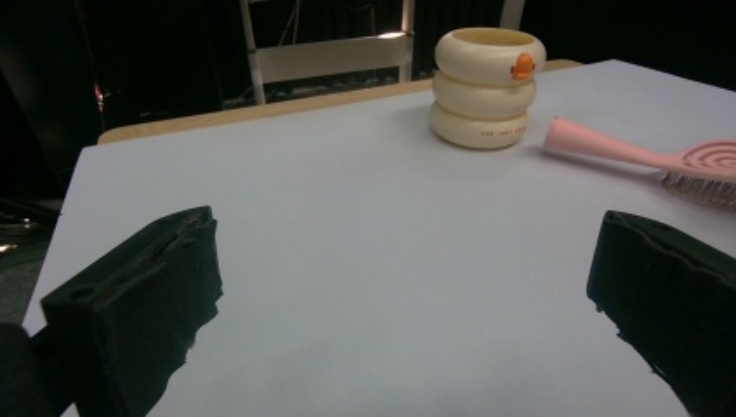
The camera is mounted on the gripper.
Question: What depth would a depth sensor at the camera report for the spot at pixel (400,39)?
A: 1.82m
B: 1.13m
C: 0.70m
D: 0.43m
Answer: A

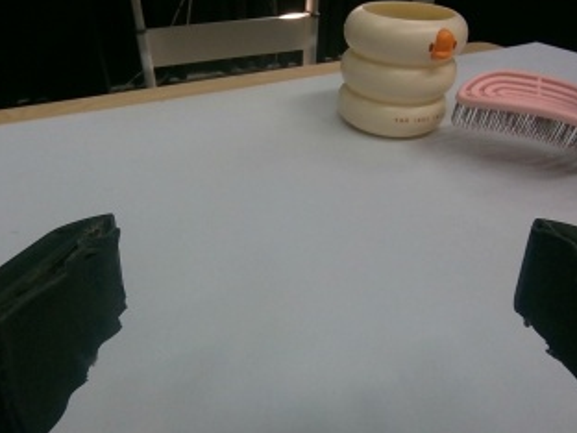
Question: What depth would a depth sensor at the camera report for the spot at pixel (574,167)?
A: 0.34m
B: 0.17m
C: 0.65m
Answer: A

